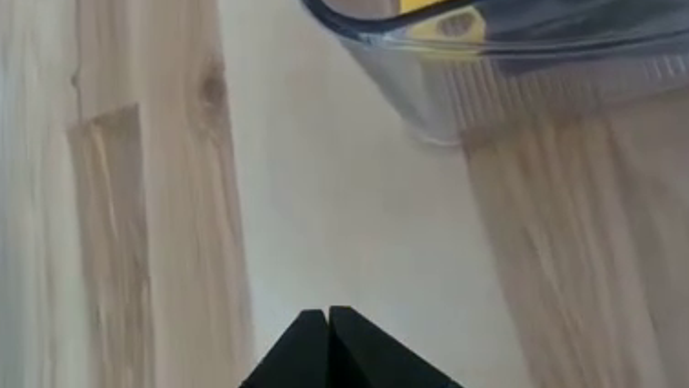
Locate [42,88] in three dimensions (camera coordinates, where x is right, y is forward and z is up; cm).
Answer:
(-15.0, 28.1, 5.3)

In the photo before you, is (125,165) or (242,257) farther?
(125,165)

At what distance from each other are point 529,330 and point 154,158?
0.538 feet

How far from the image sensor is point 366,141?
9.08 inches

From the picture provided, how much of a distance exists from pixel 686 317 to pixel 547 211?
0.050 metres

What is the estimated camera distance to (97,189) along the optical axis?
25.6cm

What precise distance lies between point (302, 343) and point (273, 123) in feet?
0.545

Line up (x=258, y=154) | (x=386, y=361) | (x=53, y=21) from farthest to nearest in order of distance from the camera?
(x=53, y=21) > (x=258, y=154) > (x=386, y=361)

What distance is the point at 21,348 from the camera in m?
0.242

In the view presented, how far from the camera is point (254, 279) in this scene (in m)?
0.225

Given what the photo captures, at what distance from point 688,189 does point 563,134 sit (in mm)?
40

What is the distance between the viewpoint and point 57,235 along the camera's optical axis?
254 millimetres

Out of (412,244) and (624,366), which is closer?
(624,366)

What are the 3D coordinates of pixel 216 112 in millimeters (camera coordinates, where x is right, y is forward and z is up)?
(-55, 251, 35)

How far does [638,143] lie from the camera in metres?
0.206

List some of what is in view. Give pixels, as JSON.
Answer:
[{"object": "basket", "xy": [556, 44]}]

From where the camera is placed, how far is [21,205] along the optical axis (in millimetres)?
265

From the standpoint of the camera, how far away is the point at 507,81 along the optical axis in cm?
22.3
